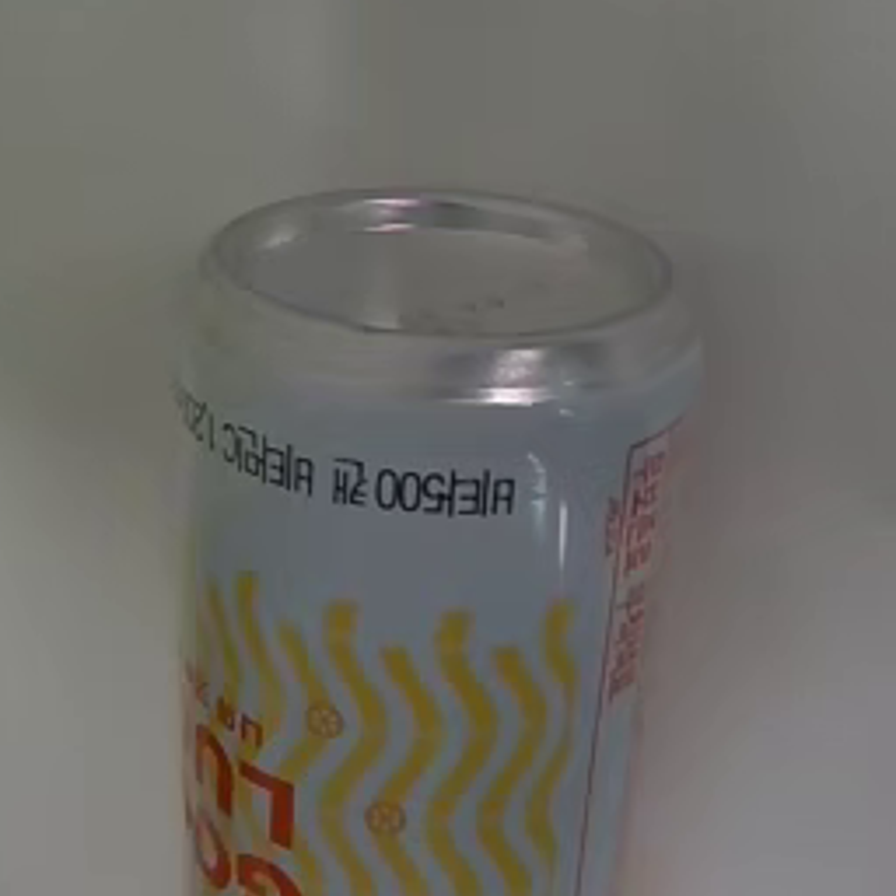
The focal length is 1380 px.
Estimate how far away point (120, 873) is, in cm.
20.8
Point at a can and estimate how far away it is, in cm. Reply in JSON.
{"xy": [425, 757], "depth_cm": 12.7}
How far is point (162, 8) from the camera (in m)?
0.167
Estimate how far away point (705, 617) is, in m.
0.171
